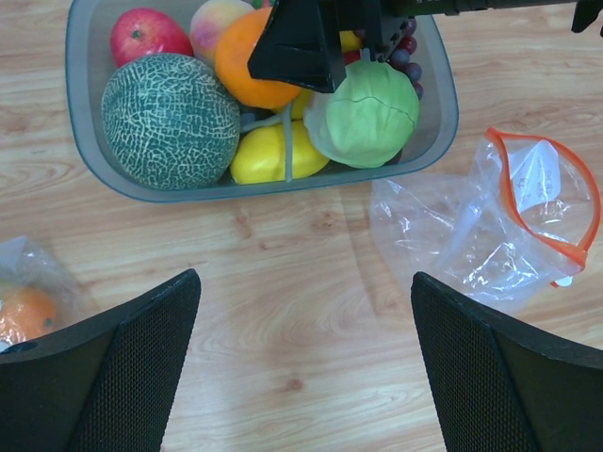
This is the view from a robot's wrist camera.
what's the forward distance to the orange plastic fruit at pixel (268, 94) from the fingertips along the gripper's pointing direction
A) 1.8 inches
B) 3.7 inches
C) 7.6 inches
C)

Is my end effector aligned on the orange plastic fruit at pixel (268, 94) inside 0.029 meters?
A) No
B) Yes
A)

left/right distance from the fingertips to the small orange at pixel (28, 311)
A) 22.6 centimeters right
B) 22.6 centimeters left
B)

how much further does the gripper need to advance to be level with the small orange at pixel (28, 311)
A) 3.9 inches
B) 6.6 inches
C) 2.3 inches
C)

